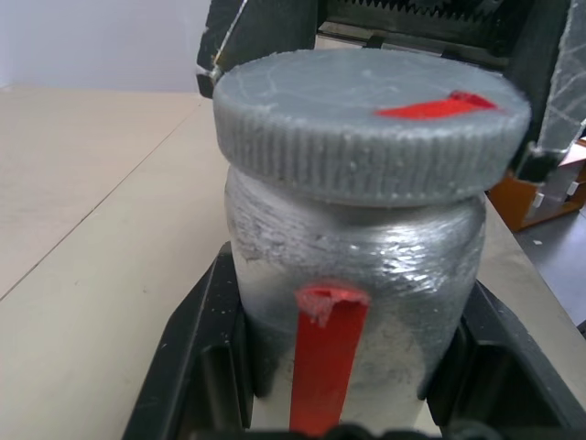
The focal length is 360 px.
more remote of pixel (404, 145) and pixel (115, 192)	pixel (115, 192)
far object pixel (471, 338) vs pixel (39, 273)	pixel (39, 273)
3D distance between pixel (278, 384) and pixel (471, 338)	3.5 cm
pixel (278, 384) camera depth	6.6 cm
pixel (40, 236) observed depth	27.1 cm
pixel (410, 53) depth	7.0 cm
